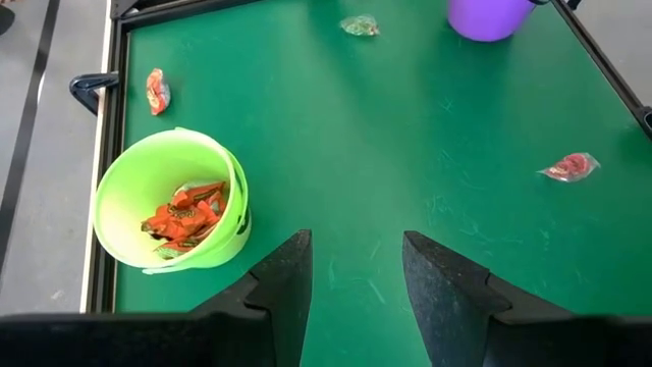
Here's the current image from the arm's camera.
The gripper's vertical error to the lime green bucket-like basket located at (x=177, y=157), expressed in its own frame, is 4.3 cm down.
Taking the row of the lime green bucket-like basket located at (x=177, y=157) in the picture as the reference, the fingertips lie below it.
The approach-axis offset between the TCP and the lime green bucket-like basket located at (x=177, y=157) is 27.6 cm.
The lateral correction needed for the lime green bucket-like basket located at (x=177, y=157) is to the left.
